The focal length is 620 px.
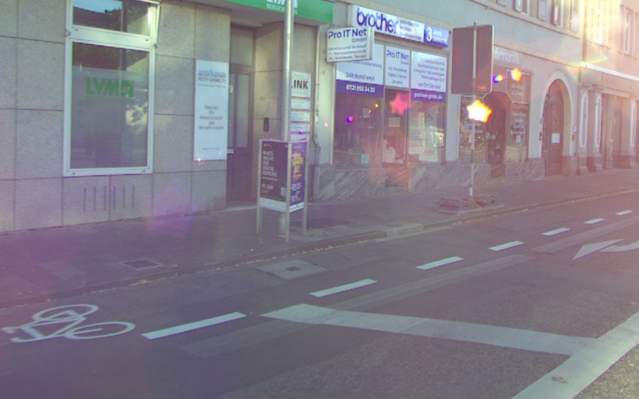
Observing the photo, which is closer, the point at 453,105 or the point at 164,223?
the point at 164,223

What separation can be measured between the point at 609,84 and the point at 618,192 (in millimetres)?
9691

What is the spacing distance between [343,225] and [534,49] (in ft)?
42.7

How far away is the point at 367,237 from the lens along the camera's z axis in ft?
29.1

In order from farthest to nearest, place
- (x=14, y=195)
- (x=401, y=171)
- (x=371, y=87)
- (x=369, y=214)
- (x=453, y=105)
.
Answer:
(x=453, y=105)
(x=401, y=171)
(x=371, y=87)
(x=369, y=214)
(x=14, y=195)

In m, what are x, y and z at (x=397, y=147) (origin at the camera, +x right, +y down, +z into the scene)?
(2.02, -1.32, 16.51)

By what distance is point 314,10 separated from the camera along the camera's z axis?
10.9m

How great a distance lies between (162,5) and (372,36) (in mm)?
5537

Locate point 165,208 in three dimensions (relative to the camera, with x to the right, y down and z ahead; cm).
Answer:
(-236, 14, 934)

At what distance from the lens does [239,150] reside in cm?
1138

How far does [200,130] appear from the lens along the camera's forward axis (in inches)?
381

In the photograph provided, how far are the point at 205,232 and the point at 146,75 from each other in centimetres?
256

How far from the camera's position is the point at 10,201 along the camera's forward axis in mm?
7384

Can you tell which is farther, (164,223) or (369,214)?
(369,214)

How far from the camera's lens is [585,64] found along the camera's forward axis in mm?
23186

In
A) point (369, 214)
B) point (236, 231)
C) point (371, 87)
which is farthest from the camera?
point (371, 87)

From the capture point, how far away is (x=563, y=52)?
70.8 ft

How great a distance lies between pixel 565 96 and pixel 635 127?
7756 millimetres

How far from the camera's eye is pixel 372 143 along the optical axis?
16.1m

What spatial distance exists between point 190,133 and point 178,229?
1.90 m

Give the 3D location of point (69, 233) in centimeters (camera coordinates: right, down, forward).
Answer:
(-313, 43, 750)

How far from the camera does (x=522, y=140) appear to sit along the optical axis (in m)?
20.4

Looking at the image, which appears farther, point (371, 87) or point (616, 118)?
point (616, 118)
